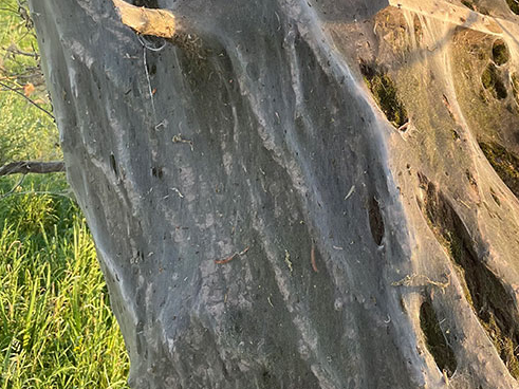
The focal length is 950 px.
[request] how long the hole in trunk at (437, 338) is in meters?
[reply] 0.12
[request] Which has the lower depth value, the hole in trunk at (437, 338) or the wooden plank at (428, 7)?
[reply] hole in trunk
